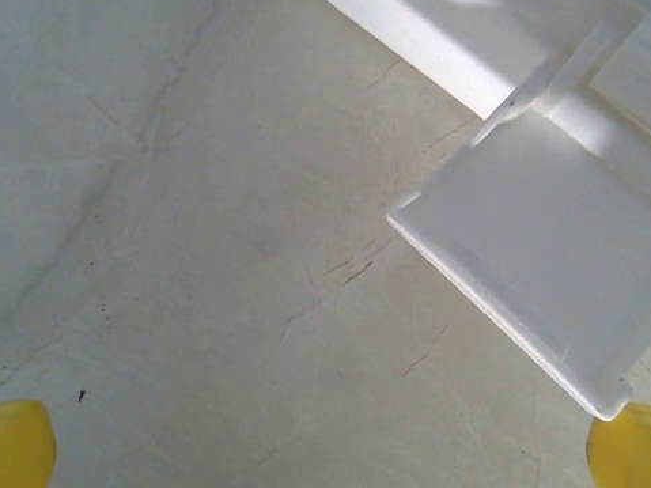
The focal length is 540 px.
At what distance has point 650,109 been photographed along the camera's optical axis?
0.09 m

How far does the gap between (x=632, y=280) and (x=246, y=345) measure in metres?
0.09

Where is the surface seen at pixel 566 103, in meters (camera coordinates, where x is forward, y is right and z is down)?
(0.096, 0.044, -0.025)

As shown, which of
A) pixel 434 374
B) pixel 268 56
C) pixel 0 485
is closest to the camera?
pixel 0 485

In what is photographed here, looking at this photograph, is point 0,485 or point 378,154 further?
point 378,154

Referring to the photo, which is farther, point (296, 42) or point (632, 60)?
point (296, 42)

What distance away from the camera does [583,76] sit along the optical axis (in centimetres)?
9.2

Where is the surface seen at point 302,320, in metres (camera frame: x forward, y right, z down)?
(0.139, -0.006, 0.020)

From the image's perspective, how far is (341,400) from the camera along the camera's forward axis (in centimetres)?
13.4

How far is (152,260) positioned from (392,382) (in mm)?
71

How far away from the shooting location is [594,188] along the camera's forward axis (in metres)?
0.10

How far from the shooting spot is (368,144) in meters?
0.15

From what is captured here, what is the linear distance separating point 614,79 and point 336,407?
9.4 cm

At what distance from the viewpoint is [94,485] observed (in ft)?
0.43

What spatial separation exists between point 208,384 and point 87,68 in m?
0.10

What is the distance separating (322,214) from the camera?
5.72 inches

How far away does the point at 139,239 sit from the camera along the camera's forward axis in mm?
147

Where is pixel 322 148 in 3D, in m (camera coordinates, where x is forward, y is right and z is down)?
(0.150, -0.001, -0.027)

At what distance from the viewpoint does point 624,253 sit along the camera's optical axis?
9.3 cm

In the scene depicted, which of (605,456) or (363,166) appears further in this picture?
(363,166)

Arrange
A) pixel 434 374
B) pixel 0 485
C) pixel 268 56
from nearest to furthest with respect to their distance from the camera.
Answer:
pixel 0 485, pixel 434 374, pixel 268 56

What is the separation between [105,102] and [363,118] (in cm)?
7.7

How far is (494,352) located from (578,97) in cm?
6.7
